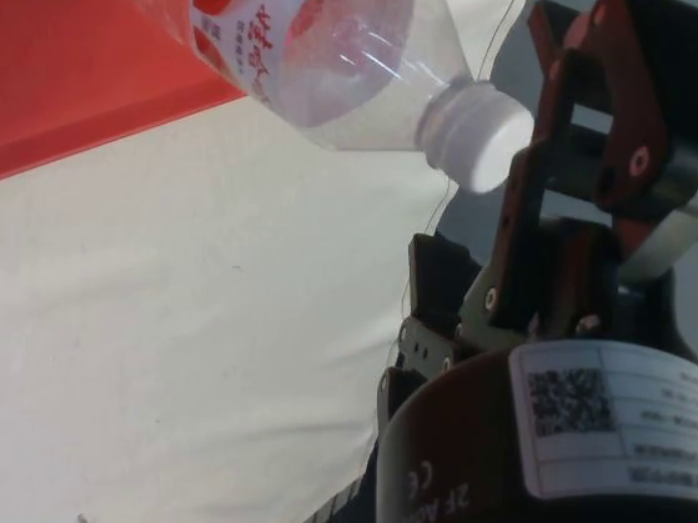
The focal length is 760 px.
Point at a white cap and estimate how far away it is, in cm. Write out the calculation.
Pixel: (476, 126)
Edges: (447, 173), (501, 93)
Size in pixels = √((501 - 447)² + (173 - 93)²) = 97 px
Physical size ≈ 3.0 cm
Distance from the camera = focal length × physical size / size in pixels = 760 × 3.0 / 97 = 23.5 cm
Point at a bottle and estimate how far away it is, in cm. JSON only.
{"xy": [326, 29], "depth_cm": 23.9}
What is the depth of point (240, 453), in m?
0.804
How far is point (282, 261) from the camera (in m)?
0.638
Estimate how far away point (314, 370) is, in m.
0.819
